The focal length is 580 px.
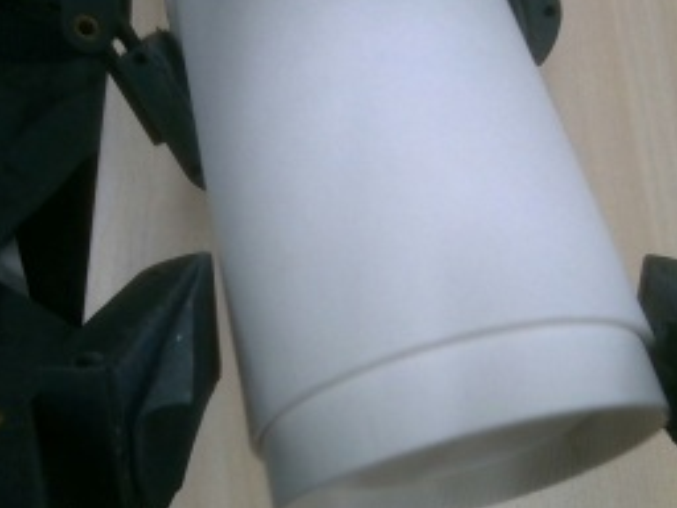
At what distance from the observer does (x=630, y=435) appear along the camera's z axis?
7.7 cm

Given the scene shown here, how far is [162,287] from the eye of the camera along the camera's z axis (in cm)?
8.3

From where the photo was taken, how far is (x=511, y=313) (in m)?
0.065

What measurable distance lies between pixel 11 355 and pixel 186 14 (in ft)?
0.591

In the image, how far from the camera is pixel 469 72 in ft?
0.251

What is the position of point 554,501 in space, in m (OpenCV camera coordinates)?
(0.066, 0.076, 0.173)

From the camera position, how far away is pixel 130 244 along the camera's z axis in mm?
181

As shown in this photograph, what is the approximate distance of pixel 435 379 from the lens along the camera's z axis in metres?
0.063

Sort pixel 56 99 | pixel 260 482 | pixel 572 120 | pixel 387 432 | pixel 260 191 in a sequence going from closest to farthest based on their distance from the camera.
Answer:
pixel 387 432
pixel 260 191
pixel 260 482
pixel 572 120
pixel 56 99

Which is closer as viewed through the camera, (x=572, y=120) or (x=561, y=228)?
(x=561, y=228)

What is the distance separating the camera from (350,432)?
6.4cm

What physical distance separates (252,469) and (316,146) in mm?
122

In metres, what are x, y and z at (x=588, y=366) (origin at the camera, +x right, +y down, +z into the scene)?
(0.029, 0.013, 0.065)

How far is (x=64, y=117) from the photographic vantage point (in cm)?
28.0

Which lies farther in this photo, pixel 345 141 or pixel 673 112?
pixel 673 112

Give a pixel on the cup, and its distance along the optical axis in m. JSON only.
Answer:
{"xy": [403, 231], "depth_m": 0.068}

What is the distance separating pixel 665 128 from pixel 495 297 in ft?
0.616
